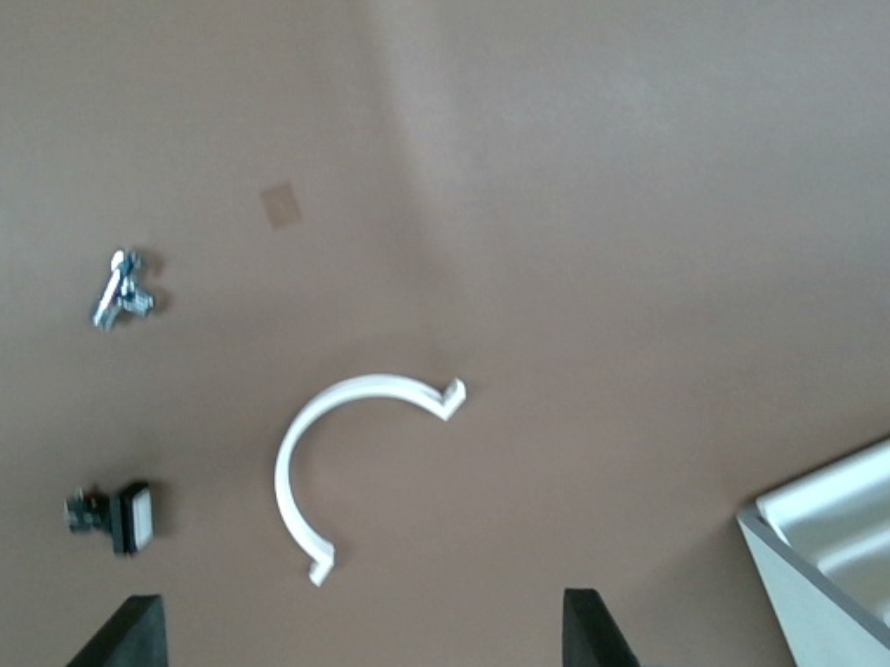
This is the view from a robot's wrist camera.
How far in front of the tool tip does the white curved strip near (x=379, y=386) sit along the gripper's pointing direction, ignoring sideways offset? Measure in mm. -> 357 mm
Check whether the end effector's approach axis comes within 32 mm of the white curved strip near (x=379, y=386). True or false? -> true
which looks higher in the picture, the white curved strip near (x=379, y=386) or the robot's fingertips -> the white curved strip near (x=379, y=386)
